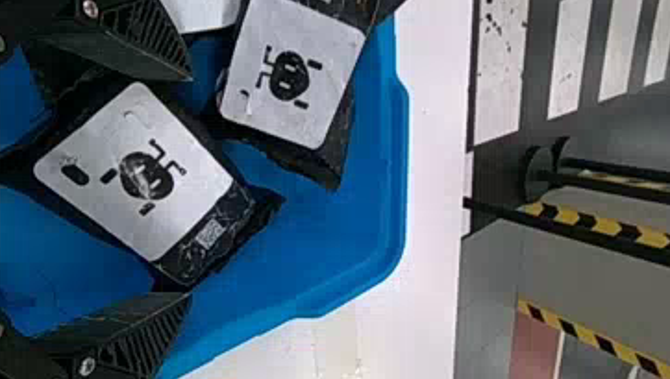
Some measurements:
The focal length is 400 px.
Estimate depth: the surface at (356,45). 7.4 inches
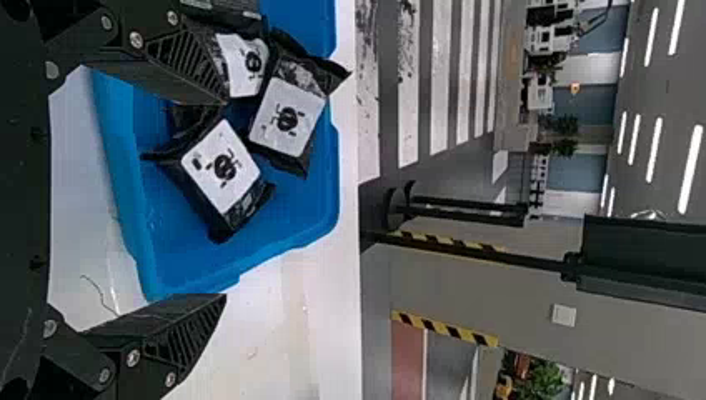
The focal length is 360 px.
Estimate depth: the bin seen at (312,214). 16.7 inches
